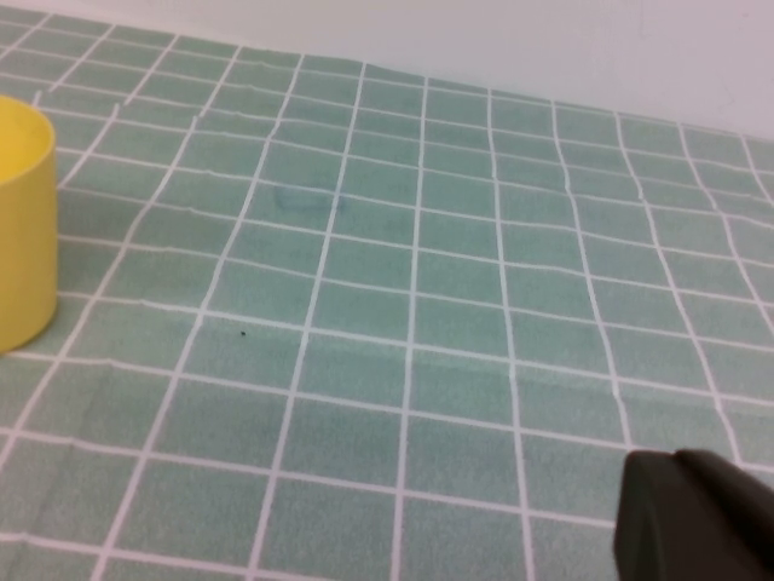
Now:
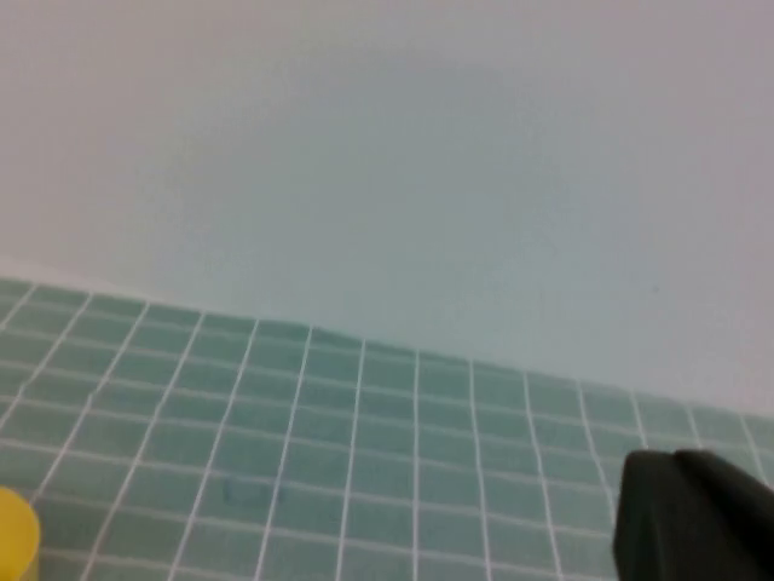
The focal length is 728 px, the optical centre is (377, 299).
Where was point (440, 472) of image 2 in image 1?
[525, 195]
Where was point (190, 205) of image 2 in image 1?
out of view
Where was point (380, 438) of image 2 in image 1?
[452, 163]
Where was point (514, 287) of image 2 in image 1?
out of view
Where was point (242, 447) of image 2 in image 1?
[293, 162]
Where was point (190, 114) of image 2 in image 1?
out of view
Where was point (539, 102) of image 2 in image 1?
out of view
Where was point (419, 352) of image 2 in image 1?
[490, 90]
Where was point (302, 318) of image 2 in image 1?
[355, 51]
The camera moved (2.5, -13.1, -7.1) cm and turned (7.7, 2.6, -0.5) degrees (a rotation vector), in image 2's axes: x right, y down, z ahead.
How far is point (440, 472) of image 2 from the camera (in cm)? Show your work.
Match in image 1: (525, 195)
Lens distortion: small
With the camera's turn undone = (525, 195) rotated by (-7.7, -2.6, 0.5) degrees = (490, 295)
Parallax in y = 295 - 472 = -177 px
Pixels from centre = 295 - 299 = -4 px
Depth = (focal length * move down - pixels from centre * move ahead) / parallax = (728 * (-13.1) - (-4) * (-7.1)) / (-177) = (-9536.8 - 28.4) / (-177) = -9565.2 / (-177) = 54.0 cm
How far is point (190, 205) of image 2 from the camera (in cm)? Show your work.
Match in image 1: out of view, so can't triangulate
Depth ≈ 59.7 cm
